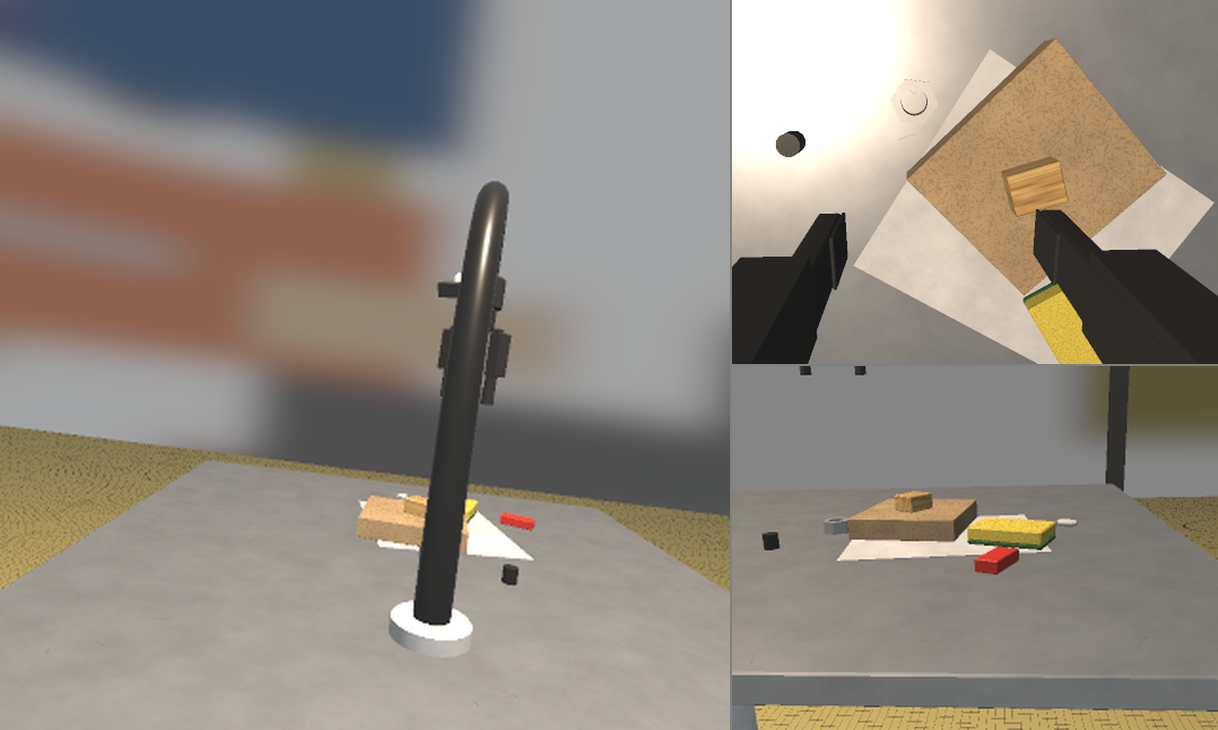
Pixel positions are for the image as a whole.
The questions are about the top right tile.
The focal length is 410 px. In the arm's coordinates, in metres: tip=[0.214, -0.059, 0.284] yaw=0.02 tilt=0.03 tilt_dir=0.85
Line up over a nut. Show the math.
Nut: pixel (917, 116)
Going straight down, the gripper lands at: (920, 138)
Gap right in the picture ≈ -0.003 m
Gap up in the picture ≈ 0.024 m
Picture right, in the arm's axes = (cos(yaw), sin(yaw)) = (cos(0.02), sin(0.02)) = (1.000, 0.020)
Picture up, in the arm's axes = (-sin(yaw), cos(yaw)) = (-0.020, 1.000)
Move = gap right × picture right + gap up × picture up = -0.003 × (1.000, 0.020) + 0.024 × (-0.020, 1.000) = (-0.003, 0.024) m
Goal = tip + move = (0.214, -0.059) + (-0.003, 0.024) = (0.211, -0.035) m
Distance to move = √((-0.003)² + 0.024²) = 0.024 m
Lined up to begin with (within 0.02 m)? 0.024 ≥ 0.02, so no
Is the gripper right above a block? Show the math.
Block: pixel (1035, 185)
Going straight down, the gripper lands at: (920, 138)
Gap right in the picture ≈ 0.098 m
Gap up in the picture ≈ -0.033 m
Picture right, in the arm's axes = (cos(yaw), sin(yaw)) = (cos(0.02), sin(0.02)) = (1.000, 0.020)
Picture up, in the arm's axes = (-sin(yaw), cos(yaw)) = (-0.020, 1.000)
Move = gap right × picture right + gap up × picture up = 0.098 × (1.000, 0.020) + (-0.033) × (-0.020, 1.000) = (0.099, -0.031) m
Goal = tip + move = (0.214, -0.059) + (0.099, -0.031) = (0.313, -0.090) m
Distance to move = √(0.099² + (-0.031)²) = 0.104 m
Lined up (within 0.02 m)? 0.104 ≥ 0.02, so no
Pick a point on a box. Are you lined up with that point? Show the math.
Box: pixel (1025, 134)
Going straight down, the gripper lands at: (920, 138)
Gap right in the picture ≈ 0.094 m
Gap up in the picture ≈ 0.009 m
Picture right, in the arm's axes = (cos(yaw), sin(yaw)) = (cos(0.02), sin(0.02)) = (1.000, 0.020)
Picture up, in the arm's axes = (-sin(yaw), cos(yaw)) = (-0.020, 1.000)
Move = gap right × picture right + gap up × picture up = 0.094 × (1.000, 0.020) + 0.009 × (-0.020, 1.000) = (0.094, 0.011) m
Goal = tip + move = (0.214, -0.059) + (0.094, 0.011) = (0.308, -0.048) m
Distance to move = √(0.094² + 0.011²) = 0.095 m
Lined up (within 0.02 m)? 0.095 ≥ 0.02, so no
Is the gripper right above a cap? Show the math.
Cap: pixel (790, 144)
Going straight down, the gripper lands at: (920, 138)
Gap right in the picture ≈ -0.120 m
Gap up in the picture ≈ 0.000 m
Picture right, in the arm's axes = (cos(yaw), sin(yaw)) = (cos(0.02), sin(0.02)) = (1.000, 0.020)
Picture up, in the arm's axes = (-sin(yaw), cos(yaw)) = (-0.020, 1.000)
Move = gap right × picture right + gap up × picture up = -0.120 × (1.000, 0.020) + 0.000 × (-0.020, 1.000) = (-0.120, -0.002) m
Goal = tip + move = (0.214, -0.059) + (-0.120, -0.002) = (0.094, -0.061) m
Distance to move = √((-0.120)² + (-0.002)²) = 0.120 m
Lined up (within 0.02 m)? 0.120 ≥ 0.02, so no
